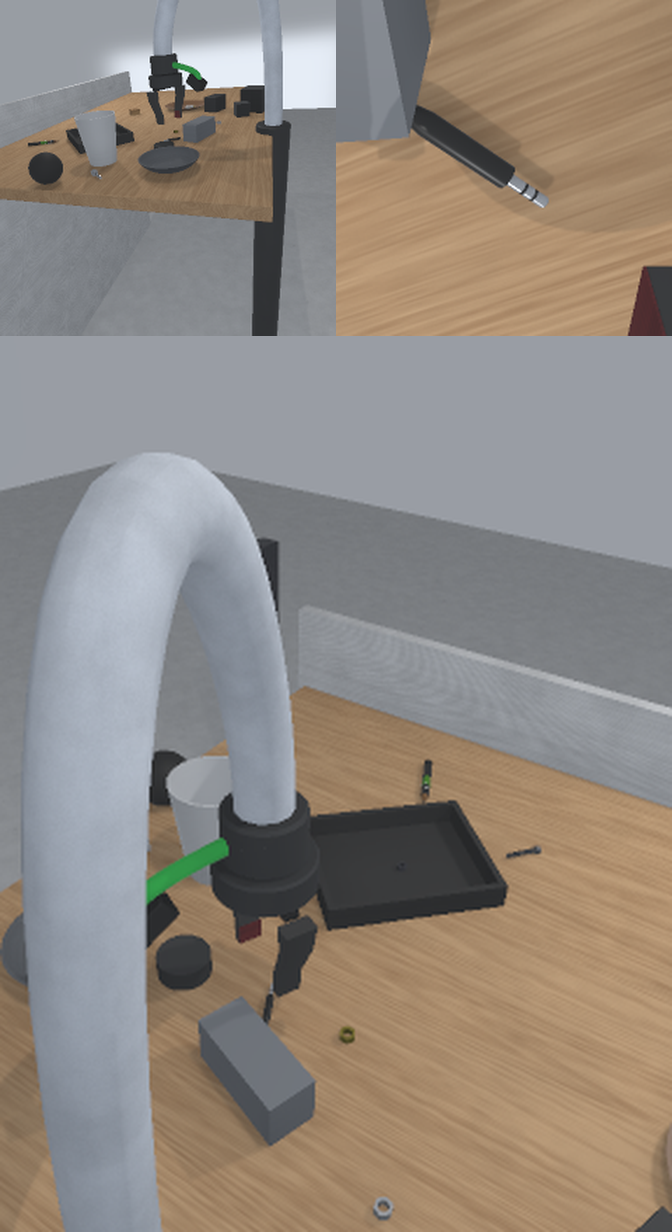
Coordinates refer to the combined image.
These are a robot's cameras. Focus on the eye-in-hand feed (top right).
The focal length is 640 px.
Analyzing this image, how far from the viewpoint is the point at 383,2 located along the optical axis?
0.10 meters

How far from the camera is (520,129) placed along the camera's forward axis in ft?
0.55

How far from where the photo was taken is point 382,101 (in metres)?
0.11

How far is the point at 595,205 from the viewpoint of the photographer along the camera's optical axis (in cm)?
18.2

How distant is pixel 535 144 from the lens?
0.17 metres

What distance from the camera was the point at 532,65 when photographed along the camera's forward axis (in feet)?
0.52

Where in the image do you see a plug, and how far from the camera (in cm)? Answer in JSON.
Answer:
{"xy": [472, 154], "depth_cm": 16.4}

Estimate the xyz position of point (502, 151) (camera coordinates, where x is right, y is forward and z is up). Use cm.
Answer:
(0.0, 17.2, 0.4)

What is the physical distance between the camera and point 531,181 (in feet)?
0.58

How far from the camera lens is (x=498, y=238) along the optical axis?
7.42 inches
